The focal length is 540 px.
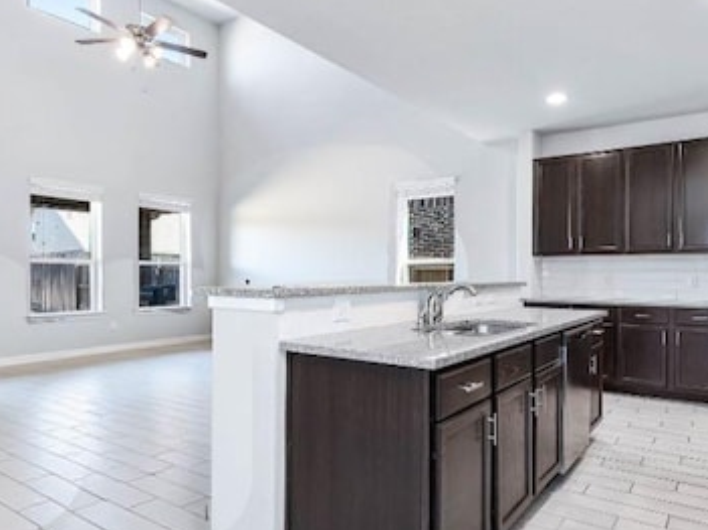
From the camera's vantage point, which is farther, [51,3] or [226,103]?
[226,103]

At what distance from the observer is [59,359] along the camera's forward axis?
7.39 metres

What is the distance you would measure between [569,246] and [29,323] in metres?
6.61

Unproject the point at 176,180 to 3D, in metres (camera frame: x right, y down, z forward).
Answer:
(-2.77, -1.33, 8.98)

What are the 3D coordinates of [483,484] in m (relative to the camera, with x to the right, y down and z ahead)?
(0.50, 0.84, 2.02)

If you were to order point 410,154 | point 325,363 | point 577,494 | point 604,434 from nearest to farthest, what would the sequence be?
point 325,363 < point 577,494 < point 604,434 < point 410,154

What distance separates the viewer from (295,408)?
2071 mm

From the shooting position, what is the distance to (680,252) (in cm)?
481

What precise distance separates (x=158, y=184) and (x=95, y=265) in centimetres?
158

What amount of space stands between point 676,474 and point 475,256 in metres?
3.87

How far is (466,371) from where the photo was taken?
6.24 feet

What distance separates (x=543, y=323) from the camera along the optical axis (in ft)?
9.32

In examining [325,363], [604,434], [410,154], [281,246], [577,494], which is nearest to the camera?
[325,363]

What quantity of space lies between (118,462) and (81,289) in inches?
197

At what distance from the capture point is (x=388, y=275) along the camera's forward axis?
7.55 meters

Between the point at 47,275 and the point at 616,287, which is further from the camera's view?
the point at 47,275

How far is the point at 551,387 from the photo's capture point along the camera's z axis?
2.72 meters

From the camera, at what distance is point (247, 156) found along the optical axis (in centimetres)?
923

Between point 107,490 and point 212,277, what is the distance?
6721mm

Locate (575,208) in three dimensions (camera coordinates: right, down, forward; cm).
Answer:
(231, -58, 546)

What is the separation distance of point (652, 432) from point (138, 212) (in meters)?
7.39

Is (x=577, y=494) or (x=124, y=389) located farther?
(x=124, y=389)

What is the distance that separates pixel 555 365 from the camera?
2.76 metres
